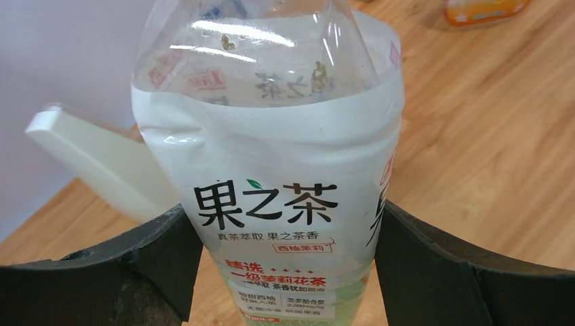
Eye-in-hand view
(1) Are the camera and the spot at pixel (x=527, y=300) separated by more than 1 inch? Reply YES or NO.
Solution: YES
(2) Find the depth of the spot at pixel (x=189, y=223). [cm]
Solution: 11.4 centimetres
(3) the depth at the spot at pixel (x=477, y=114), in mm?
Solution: 350 millimetres
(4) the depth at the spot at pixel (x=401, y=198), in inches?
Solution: 13.2 inches
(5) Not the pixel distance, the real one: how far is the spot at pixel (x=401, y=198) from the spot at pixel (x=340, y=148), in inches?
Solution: 11.2 inches
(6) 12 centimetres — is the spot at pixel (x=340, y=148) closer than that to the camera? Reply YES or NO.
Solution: YES
